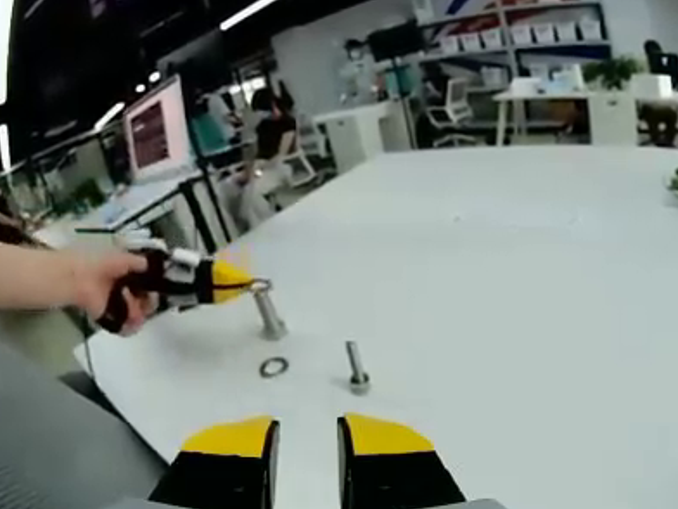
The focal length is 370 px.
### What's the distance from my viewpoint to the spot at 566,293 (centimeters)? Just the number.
39

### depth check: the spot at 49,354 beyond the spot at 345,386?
yes

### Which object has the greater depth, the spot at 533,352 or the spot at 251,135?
spot at 251,135

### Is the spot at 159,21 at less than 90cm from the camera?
yes

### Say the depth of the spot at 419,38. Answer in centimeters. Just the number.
358

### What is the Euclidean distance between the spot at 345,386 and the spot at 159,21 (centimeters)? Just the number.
80

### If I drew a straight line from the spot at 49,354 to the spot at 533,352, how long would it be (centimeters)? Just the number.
289

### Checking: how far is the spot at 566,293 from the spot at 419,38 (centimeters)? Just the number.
410

